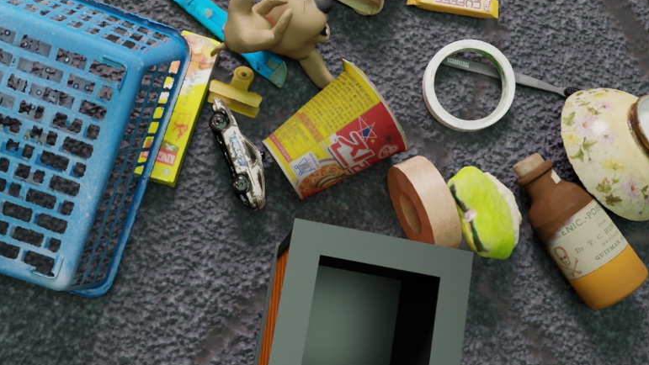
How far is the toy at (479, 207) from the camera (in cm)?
73.4
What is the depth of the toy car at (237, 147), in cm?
73.1
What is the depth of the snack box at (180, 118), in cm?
74.2
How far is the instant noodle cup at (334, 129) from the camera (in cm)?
73.0
